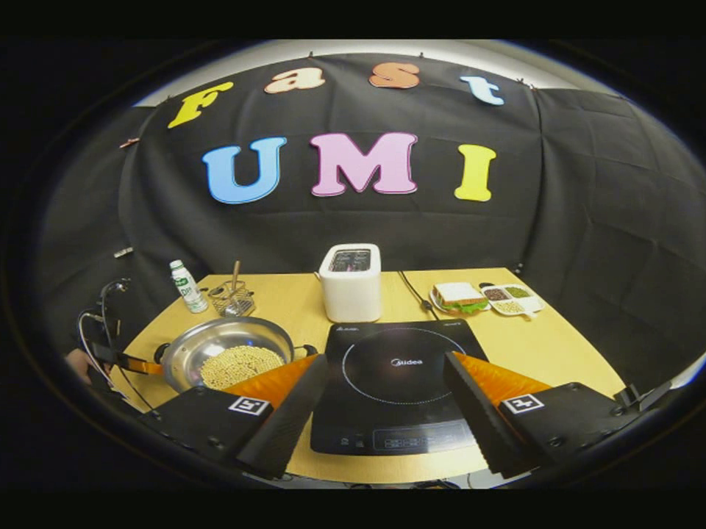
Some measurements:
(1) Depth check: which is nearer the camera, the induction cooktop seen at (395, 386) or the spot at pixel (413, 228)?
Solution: The induction cooktop seen at (395, 386)
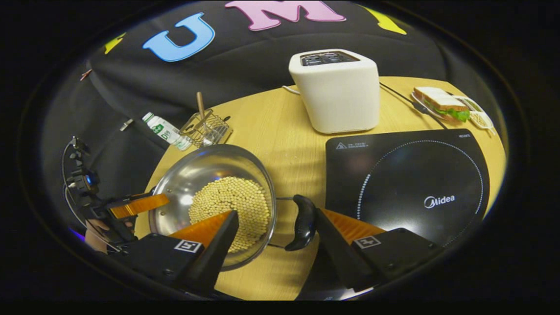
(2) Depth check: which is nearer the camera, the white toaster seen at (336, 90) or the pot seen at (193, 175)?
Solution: The white toaster
